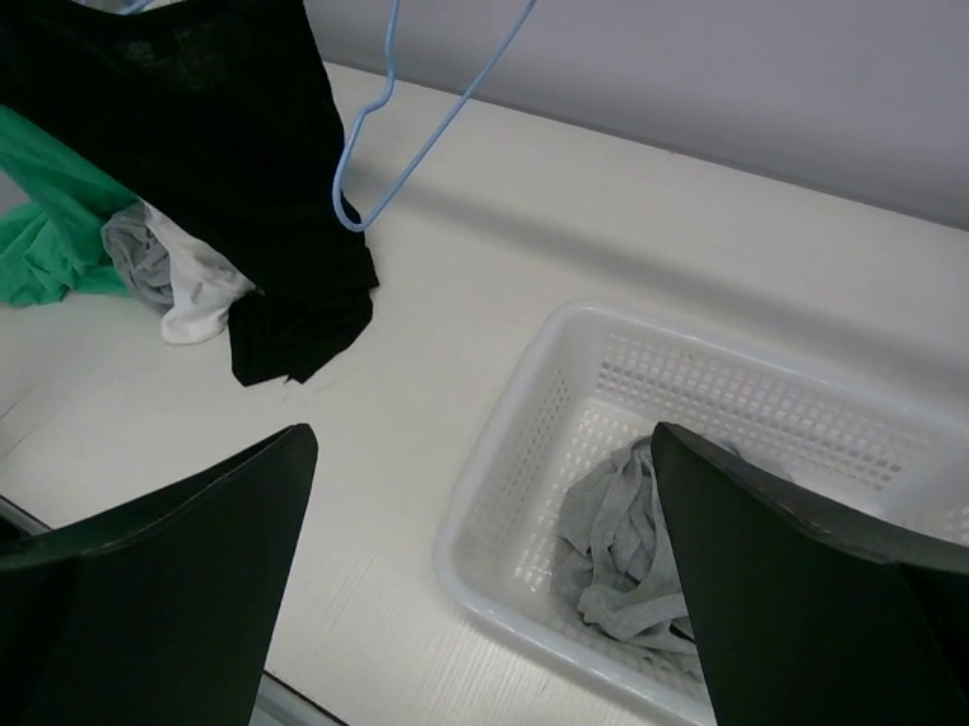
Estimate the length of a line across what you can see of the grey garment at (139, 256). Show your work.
Physical size ≈ 11.2 cm
Edges: (117, 211), (166, 310)
Size in pixels = sqrt((166 - 117)^2 + (310 - 211)^2) = 110 px
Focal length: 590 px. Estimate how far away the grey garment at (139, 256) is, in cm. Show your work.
Depth = focal length * physical size / size in pixels = 590 * 11.2 / 110 = 60.1 cm
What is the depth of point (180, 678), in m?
0.087
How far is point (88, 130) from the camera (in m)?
0.384
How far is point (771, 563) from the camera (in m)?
0.089
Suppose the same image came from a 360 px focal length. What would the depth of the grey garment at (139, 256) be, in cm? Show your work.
Depth = focal length * physical size / size in pixels = 360 * 11.2 / 110 = 36.7 cm
